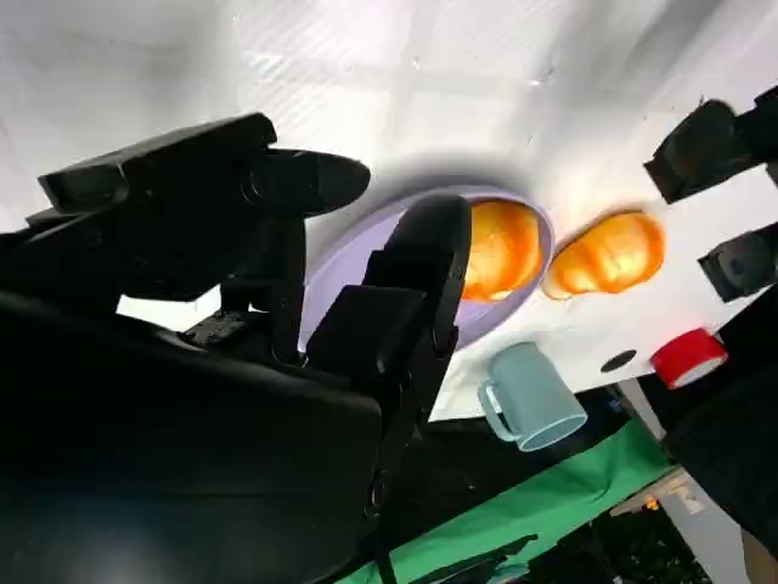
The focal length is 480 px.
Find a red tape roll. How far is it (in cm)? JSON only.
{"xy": [687, 355], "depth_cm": 67.8}
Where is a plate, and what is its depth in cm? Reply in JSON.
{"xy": [354, 260], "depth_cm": 32.4}
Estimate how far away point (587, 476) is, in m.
0.982
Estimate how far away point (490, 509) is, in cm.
89.8
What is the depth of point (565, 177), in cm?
33.3
